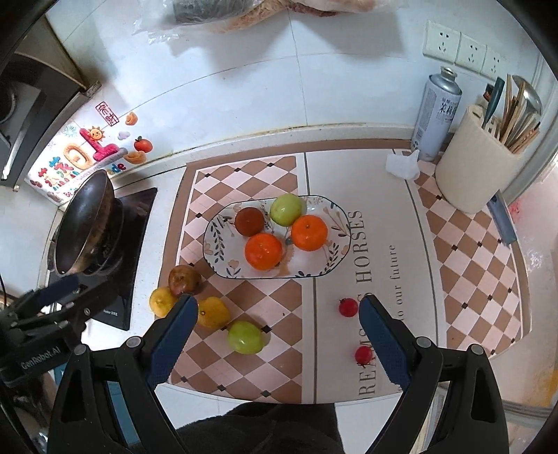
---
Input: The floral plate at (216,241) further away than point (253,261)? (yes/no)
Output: yes
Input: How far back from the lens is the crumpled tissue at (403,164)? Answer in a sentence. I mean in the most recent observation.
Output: Measured from the camera, the crumpled tissue at (403,164) is 42.1 cm away.
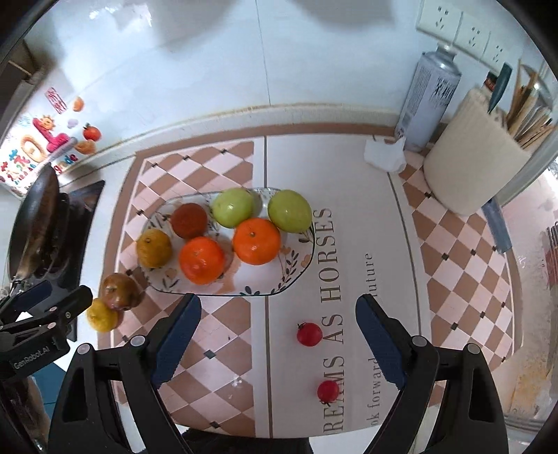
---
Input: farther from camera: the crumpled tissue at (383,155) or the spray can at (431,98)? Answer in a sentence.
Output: Comparing the spray can at (431,98) and the crumpled tissue at (383,155), the more distant object is the crumpled tissue.
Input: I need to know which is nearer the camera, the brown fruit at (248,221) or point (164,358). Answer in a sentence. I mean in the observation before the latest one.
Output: Of the brown fruit at (248,221) and point (164,358), the shallower in depth is point (164,358).
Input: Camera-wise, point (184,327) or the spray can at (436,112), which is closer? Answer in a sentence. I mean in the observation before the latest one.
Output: Out of point (184,327) and the spray can at (436,112), closest to the camera is point (184,327).
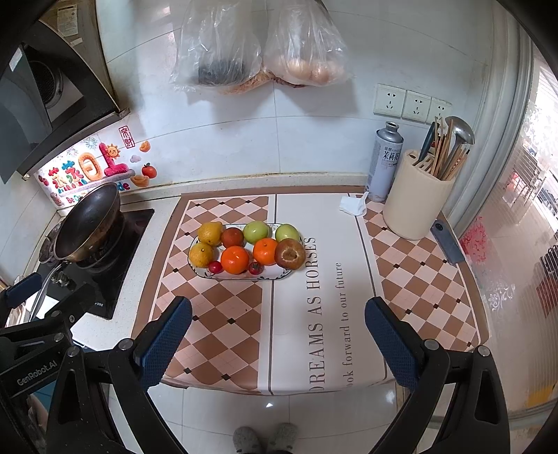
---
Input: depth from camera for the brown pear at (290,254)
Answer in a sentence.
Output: The depth at the brown pear at (290,254) is 42.7 cm.
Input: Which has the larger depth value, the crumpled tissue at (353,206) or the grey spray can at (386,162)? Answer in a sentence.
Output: From the camera's viewpoint, the farther of the crumpled tissue at (353,206) and the grey spray can at (386,162) is the crumpled tissue.
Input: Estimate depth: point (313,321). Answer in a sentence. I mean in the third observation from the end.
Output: The depth of point (313,321) is 34.6 cm.
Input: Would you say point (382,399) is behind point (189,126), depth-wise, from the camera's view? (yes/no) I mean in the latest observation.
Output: yes
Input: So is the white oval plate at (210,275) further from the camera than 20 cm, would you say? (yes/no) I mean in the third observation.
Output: yes
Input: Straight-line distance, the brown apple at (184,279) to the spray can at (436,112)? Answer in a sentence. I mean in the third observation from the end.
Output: Taking depth into account, the brown apple at (184,279) and the spray can at (436,112) are 60.7 cm apart.
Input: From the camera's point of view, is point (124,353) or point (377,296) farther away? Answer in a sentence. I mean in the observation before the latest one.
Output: Seen from the camera, of point (377,296) and point (124,353) the further one is point (377,296).
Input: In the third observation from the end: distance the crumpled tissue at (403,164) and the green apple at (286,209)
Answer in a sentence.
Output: The straight-line distance between the crumpled tissue at (403,164) and the green apple at (286,209) is 30.6 cm.
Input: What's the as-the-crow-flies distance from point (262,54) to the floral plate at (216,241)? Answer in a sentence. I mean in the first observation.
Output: The segment joining point (262,54) and the floral plate at (216,241) has a length of 39.0 cm.
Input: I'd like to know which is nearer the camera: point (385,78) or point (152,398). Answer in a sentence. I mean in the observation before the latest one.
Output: Of point (385,78) and point (152,398), nearest the camera position is point (152,398).
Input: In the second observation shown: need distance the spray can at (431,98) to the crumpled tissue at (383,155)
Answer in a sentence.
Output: Measured in 3D, the distance from the spray can at (431,98) to the crumpled tissue at (383,155) is 15.6 cm.
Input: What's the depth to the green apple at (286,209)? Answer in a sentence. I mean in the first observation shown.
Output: The green apple at (286,209) lies at roughly 37.2 cm from the camera.
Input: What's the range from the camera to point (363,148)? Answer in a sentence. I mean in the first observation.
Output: In camera coordinates, point (363,148) has a depth of 47.4 cm.
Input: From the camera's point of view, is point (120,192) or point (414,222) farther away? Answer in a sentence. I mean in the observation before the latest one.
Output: Given point (414,222) and point (120,192), the farther one from the lens is point (120,192).
